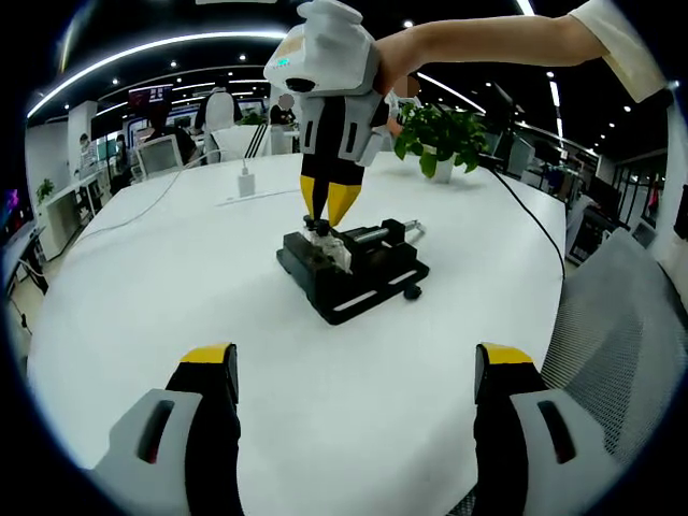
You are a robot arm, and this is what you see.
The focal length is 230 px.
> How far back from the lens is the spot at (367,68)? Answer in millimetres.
129
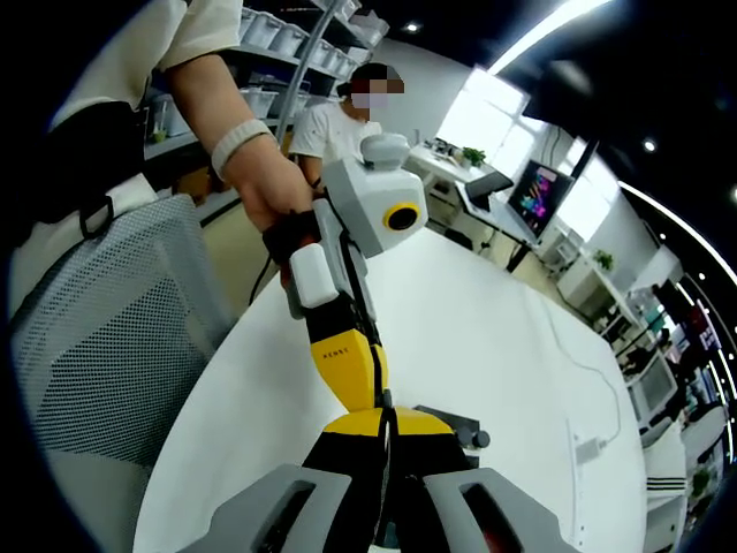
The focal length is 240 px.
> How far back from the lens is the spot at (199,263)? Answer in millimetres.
197
